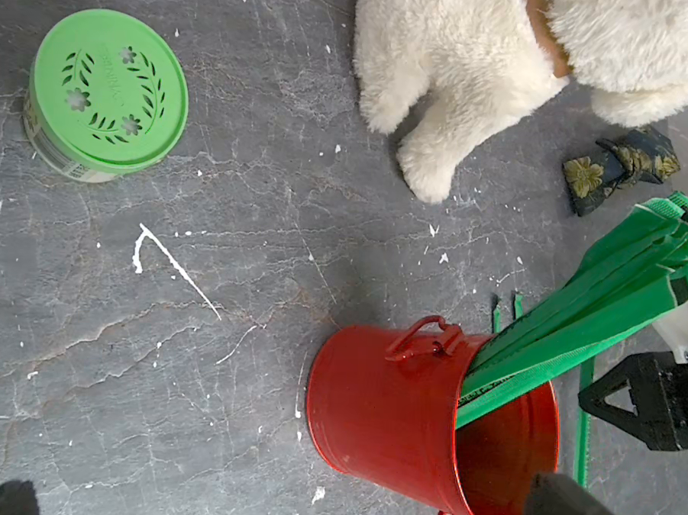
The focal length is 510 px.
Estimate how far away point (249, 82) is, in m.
0.33
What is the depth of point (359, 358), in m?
0.30
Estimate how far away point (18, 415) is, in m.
0.23
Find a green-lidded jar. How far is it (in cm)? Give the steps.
Position in the image: (110, 92)
Opposite edges: (31, 82), (186, 114)
Size in the image = sqrt((186 - 31)^2 + (114 - 82)^2) = 158 px
Actual size ≈ 6.6 cm
Depth = focal length * actual size / size in the image = 510 * 6.6 / 158 = 21.3 cm
